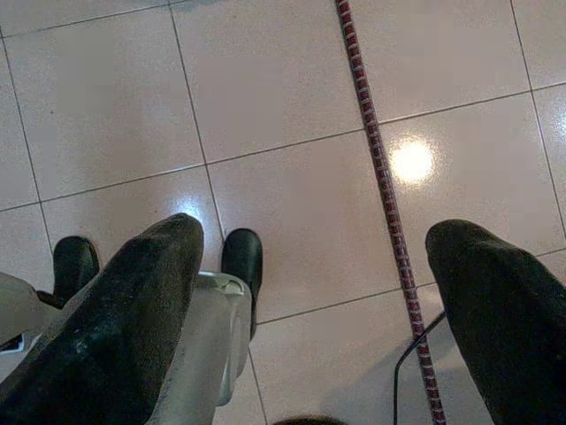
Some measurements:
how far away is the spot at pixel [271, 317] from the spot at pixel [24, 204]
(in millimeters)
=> 481 millimeters.
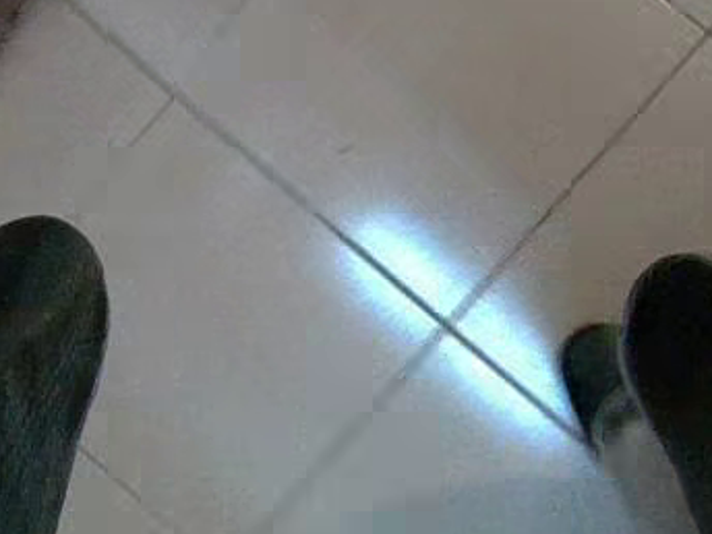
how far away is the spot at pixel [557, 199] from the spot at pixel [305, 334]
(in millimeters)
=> 219 millimeters.
